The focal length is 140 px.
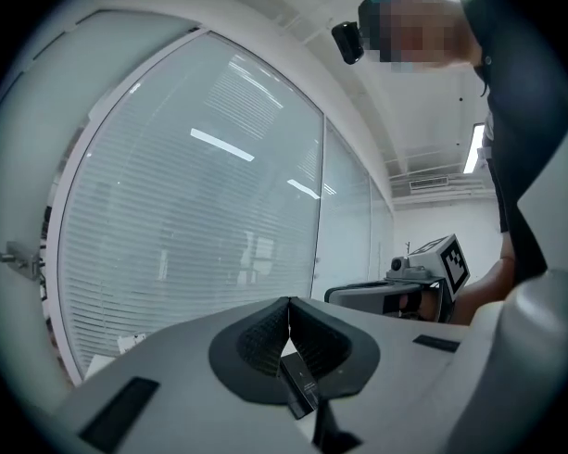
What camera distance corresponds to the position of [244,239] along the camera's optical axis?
1.697 feet

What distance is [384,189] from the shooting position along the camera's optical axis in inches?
85.03

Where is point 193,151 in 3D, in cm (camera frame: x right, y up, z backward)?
(-30.7, 25.6, -39.9)

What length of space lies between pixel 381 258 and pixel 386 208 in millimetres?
1055

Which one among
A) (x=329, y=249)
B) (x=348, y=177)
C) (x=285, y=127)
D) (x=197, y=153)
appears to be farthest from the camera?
(x=348, y=177)

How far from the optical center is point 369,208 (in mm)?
1488

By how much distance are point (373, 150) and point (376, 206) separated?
106.2 cm

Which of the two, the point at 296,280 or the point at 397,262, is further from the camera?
the point at 296,280

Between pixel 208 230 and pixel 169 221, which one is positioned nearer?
pixel 169 221

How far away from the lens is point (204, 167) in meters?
0.426

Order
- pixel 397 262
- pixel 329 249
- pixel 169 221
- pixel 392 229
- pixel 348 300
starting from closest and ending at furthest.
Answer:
1. pixel 348 300
2. pixel 397 262
3. pixel 169 221
4. pixel 329 249
5. pixel 392 229

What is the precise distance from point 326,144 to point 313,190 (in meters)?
0.465

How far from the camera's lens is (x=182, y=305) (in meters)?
0.357

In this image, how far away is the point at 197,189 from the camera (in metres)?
0.415

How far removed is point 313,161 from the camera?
81.9 centimetres

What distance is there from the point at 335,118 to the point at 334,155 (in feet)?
1.623

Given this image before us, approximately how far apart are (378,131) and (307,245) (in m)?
2.635

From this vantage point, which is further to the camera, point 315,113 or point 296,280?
point 315,113

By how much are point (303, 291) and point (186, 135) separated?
0.856 m

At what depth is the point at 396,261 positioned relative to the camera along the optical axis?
18.9cm

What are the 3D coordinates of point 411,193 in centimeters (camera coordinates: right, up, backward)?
(284.3, 77.7, -244.2)

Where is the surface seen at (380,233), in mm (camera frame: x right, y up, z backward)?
(1384, -81, -1781)

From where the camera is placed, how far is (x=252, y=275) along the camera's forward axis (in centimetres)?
53.2
